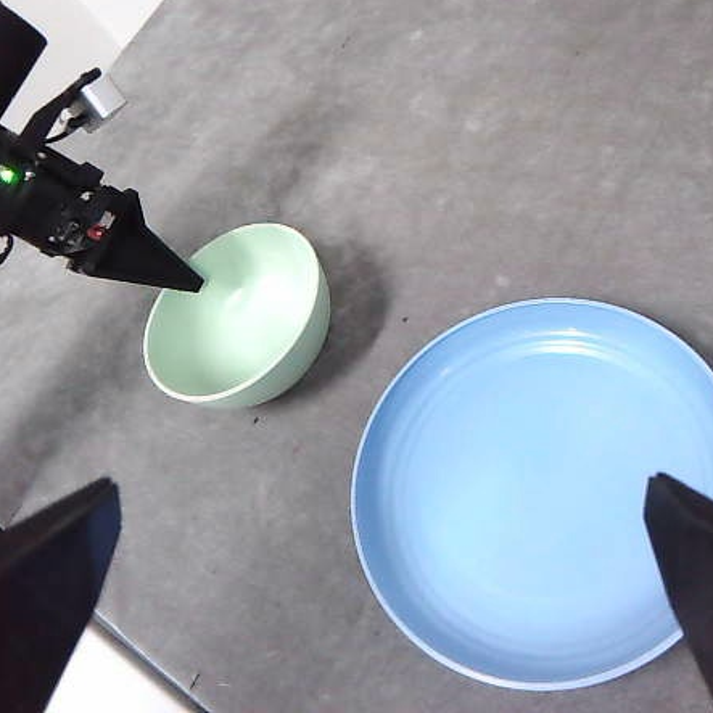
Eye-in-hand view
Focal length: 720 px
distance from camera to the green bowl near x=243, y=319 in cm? The green bowl near x=243, y=319 sits about 52.9 centimetres away.
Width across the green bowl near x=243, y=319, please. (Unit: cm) I'd estimate 13.3 centimetres.
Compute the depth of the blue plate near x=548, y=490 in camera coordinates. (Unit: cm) Looks like 37.4 centimetres.
